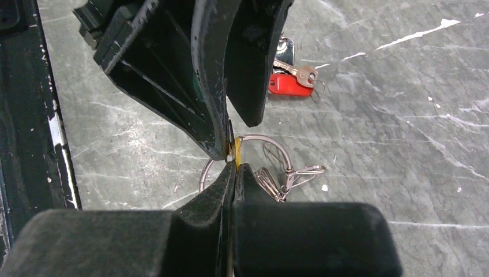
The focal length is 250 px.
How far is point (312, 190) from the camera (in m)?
0.24
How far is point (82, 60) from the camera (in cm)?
25.9
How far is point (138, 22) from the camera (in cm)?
9.1
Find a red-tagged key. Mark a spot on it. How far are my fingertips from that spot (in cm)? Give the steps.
Where the fingertips would meet: at (239, 168), depth ≈ 14.9 cm
Red-tagged key: at (284, 86), depth ≈ 24.7 cm
Forward = object depth - fingertip depth = 24.7 - 14.9 = 9.8 cm
Right of the fingertips ≈ 4.1 cm
Down from the fingertips ≈ -6.9 cm
Distance = √(forward² + right² + down²) = √(9.8² + 4.1² + (-6.9)²) = 12.7 cm
